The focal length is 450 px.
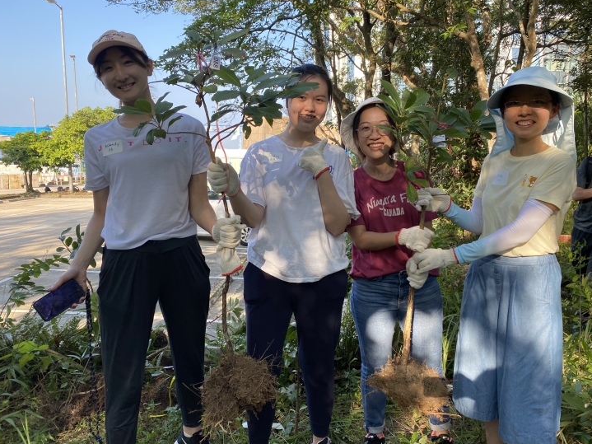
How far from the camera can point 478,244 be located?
1599mm

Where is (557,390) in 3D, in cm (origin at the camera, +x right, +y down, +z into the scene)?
(94, 61, 160)

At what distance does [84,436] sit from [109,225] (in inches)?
47.8

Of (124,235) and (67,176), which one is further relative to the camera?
(67,176)

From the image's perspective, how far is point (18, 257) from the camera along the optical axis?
23.8ft

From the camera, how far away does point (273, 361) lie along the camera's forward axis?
1771 millimetres

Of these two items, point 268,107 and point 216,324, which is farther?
point 216,324

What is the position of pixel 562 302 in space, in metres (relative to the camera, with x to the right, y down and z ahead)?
(1.78, 0.54, 2.94)

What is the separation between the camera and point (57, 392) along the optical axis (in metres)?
2.50

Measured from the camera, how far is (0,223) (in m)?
11.5

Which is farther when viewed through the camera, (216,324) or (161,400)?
(216,324)

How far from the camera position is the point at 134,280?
1.73 meters

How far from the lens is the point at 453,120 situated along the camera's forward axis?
5.65 feet

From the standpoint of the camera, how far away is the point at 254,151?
181cm

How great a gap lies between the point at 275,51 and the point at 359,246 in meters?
6.71

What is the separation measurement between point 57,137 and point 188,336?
2184cm

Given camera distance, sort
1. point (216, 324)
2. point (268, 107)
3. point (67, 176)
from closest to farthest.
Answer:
point (268, 107) < point (216, 324) < point (67, 176)

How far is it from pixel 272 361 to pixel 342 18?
5.74 metres

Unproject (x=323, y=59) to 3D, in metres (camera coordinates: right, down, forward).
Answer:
(0.49, -2.83, 7.90)

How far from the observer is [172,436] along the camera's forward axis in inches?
87.8

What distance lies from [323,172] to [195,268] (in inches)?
25.5

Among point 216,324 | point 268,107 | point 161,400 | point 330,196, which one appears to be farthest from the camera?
point 216,324

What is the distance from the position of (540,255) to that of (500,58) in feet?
23.1
